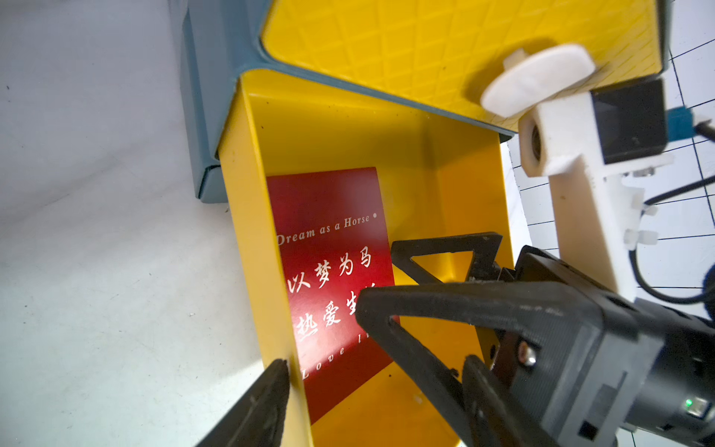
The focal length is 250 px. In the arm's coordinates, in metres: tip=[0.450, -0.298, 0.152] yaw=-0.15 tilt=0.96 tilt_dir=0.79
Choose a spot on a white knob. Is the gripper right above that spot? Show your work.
White knob: at (537, 78)
Going straight down, the gripper lands at: (303, 344)
Offset right in the image ≈ 0.028 m
Offset up in the image ≈ 0.095 m
Image right, in the arm's axes = (cos(yaw), sin(yaw)) = (cos(-0.15), sin(-0.15)) = (0.989, -0.149)
Image up, in the arm's axes = (-sin(yaw), cos(yaw)) = (0.149, 0.989)
Move = offset right * image right + offset up * image up = 0.028 * (0.989, -0.149) + 0.095 * (0.149, 0.989) = (0.042, 0.090) m
Goal = tip + move = (0.450, -0.298) + (0.042, 0.090) = (0.492, -0.208) m
Distance to move = sqrt(0.042^2 + 0.090^2) = 0.099 m
Lined up (within 0.02 m)? 0.099 >= 0.02, so no
